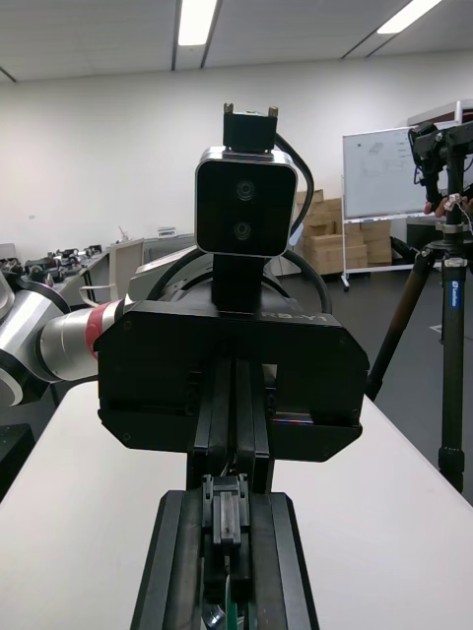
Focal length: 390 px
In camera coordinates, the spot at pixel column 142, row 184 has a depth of 453 cm.
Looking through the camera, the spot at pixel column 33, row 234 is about 451 cm away.
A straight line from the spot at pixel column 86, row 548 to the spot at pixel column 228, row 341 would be 54 cm long.
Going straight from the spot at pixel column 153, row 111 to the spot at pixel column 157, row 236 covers 142 cm.
